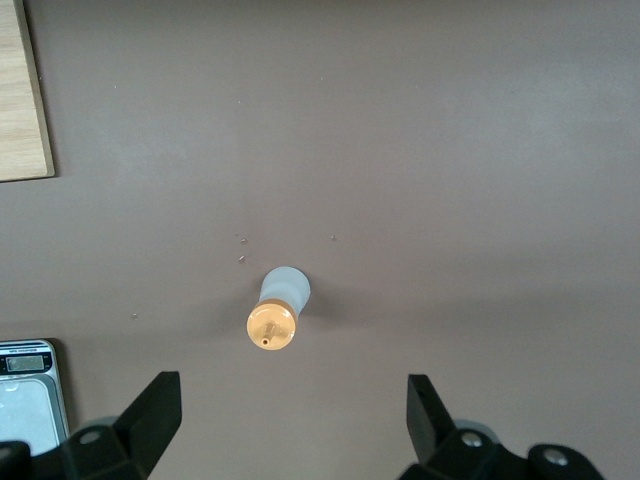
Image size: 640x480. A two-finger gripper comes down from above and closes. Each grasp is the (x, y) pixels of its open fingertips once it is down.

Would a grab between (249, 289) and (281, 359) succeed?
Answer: Yes

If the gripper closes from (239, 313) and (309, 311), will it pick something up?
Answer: Yes

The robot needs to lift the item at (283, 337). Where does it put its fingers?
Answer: [[244, 304], [305, 330]]

